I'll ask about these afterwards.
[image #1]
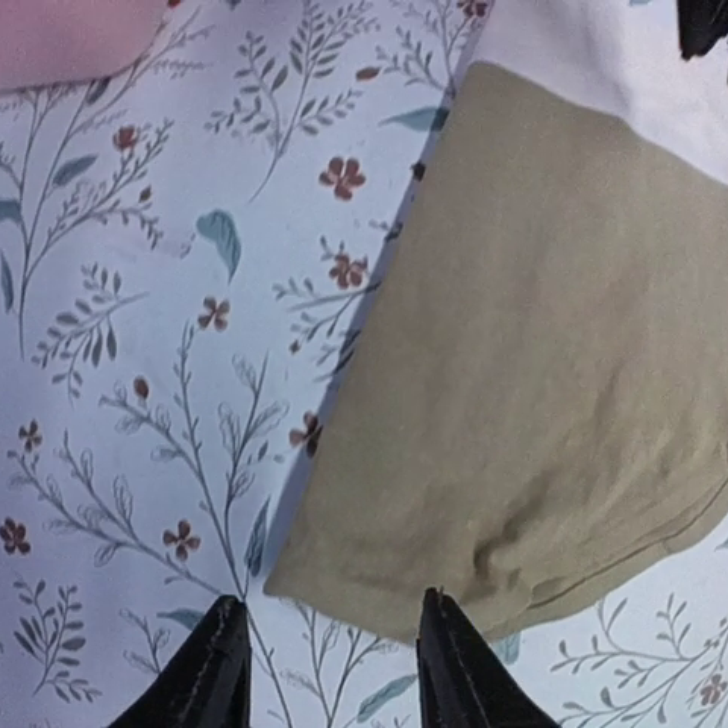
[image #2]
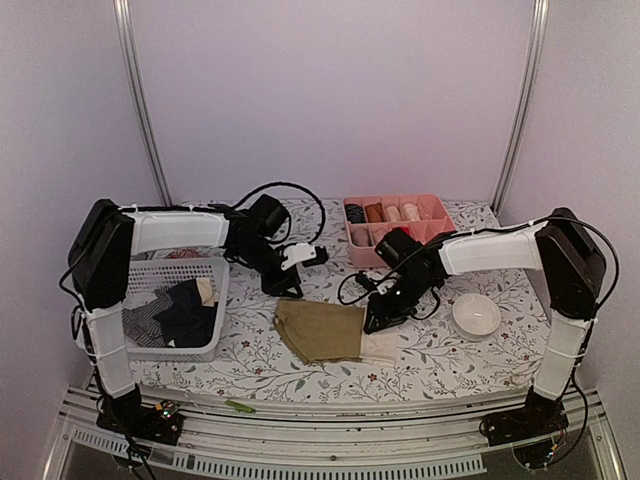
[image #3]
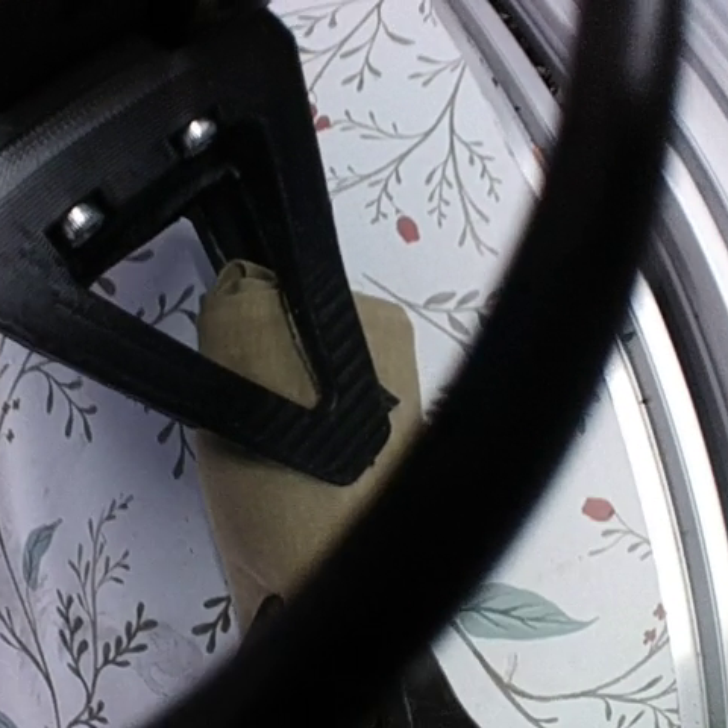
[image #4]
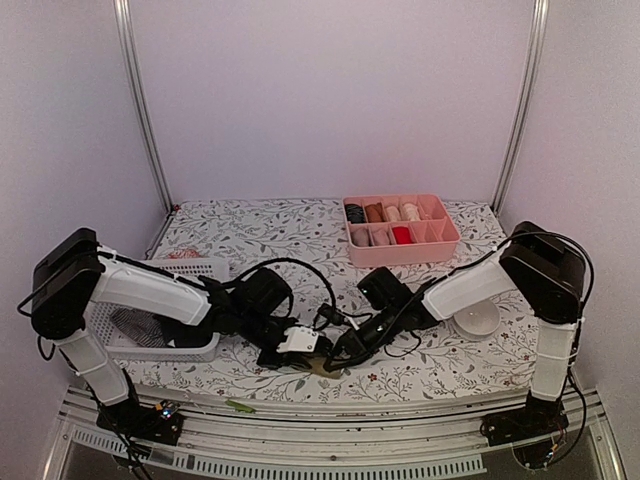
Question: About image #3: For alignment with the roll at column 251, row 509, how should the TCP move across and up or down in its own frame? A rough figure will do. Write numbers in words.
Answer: left by fifteen millimetres, up by twenty-five millimetres

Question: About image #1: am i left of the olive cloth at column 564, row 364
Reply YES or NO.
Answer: YES

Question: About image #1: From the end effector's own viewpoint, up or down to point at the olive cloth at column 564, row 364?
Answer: up

